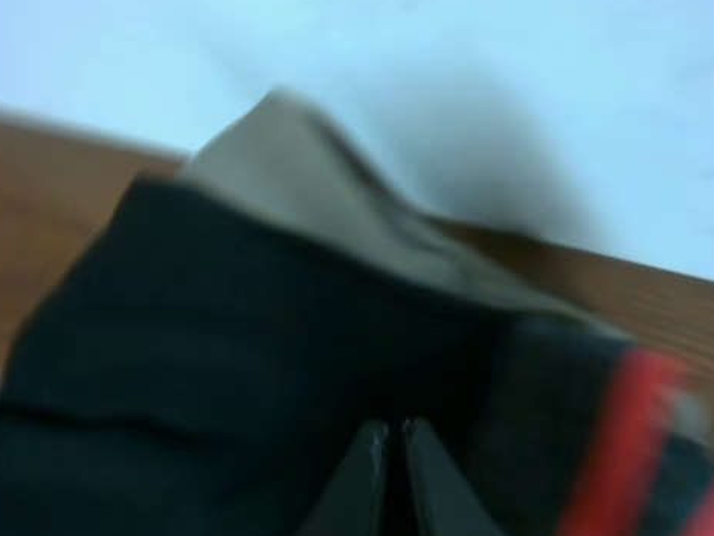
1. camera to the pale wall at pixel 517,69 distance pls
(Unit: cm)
22.0 centimeters
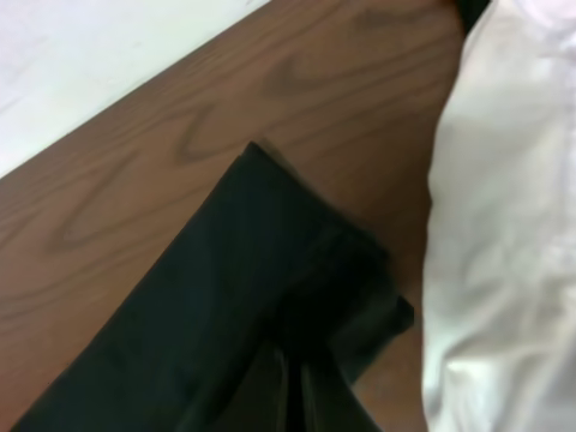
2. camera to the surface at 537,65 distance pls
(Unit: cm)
19.1 centimeters
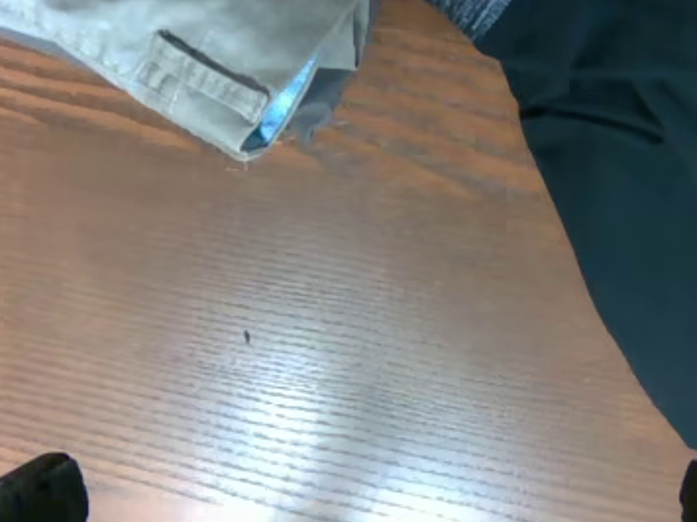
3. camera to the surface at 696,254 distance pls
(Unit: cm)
29.9 centimeters
